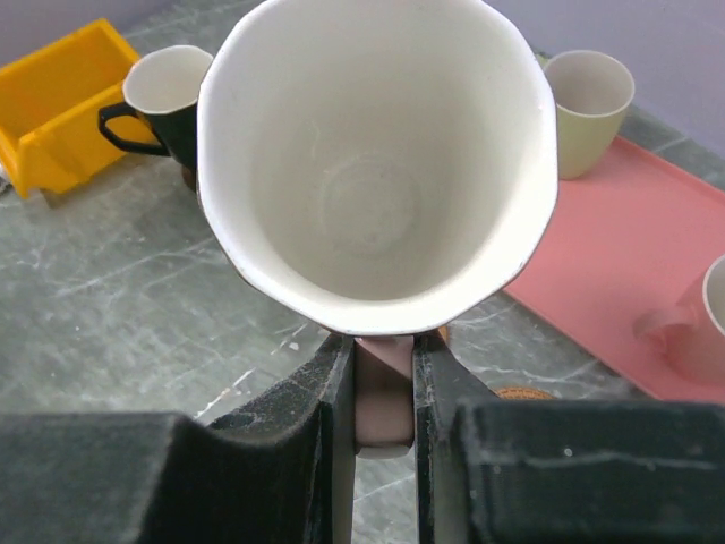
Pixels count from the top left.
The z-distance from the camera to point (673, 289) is 41.7 cm.
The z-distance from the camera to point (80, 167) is 54.8 cm.
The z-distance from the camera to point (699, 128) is 48.3 cm.
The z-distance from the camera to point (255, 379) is 43.7 cm.
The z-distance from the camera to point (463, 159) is 13.2 cm.
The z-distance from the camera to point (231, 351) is 45.3 cm.
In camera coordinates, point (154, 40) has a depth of 67.0 cm.
